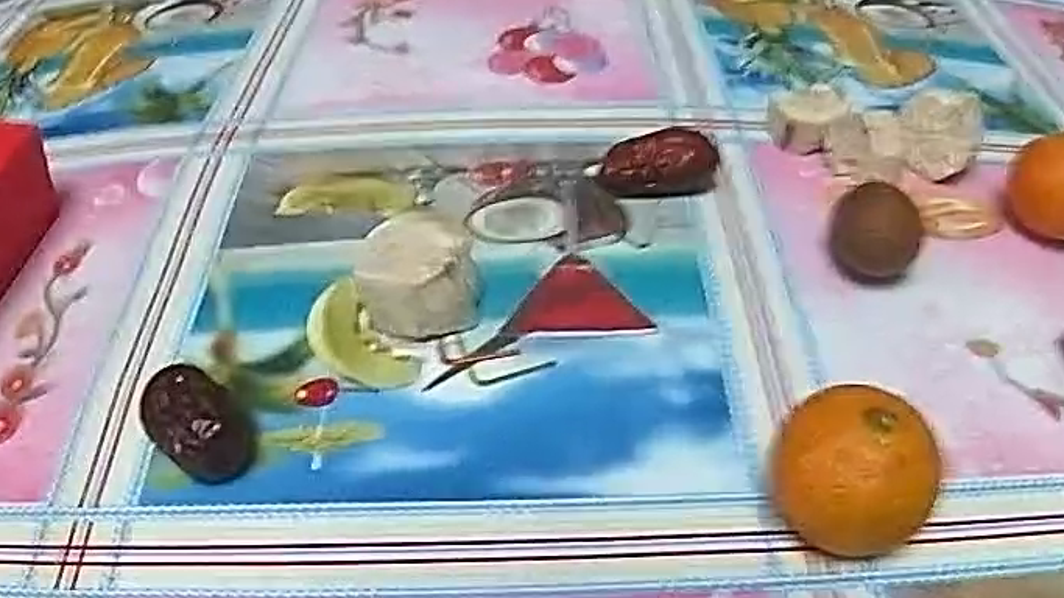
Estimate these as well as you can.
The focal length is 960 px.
To grasp the tangerine @ (852, 455), the gripper must open about 3.1 centimetres.
